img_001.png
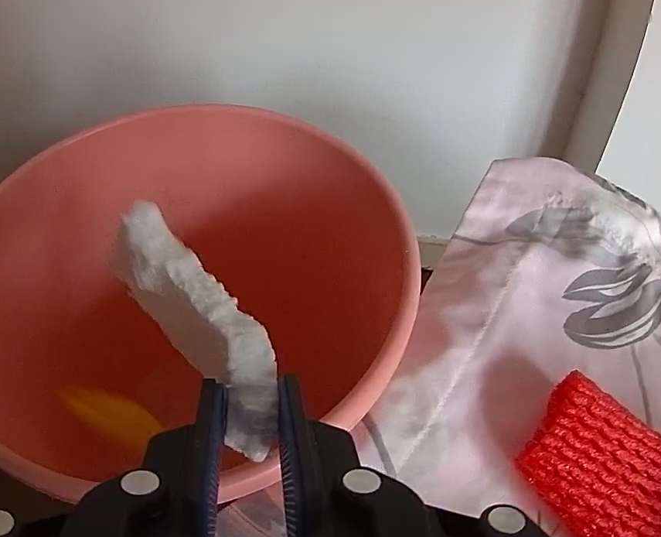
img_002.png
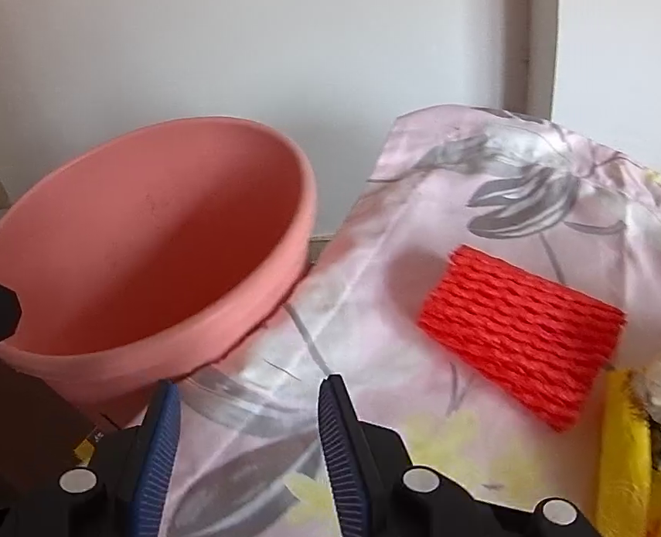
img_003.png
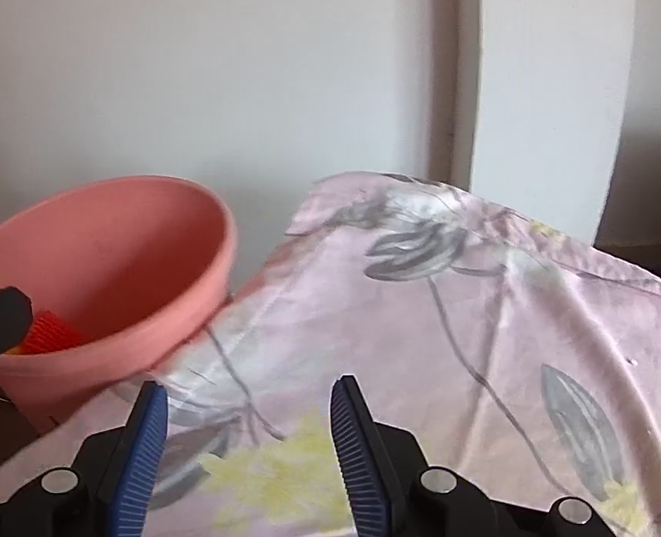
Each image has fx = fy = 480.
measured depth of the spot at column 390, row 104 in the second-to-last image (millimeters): 720
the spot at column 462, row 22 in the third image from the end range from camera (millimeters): 549
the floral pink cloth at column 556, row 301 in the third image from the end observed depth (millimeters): 232
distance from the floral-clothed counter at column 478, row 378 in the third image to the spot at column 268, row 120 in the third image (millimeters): 601
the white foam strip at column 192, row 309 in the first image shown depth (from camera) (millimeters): 129
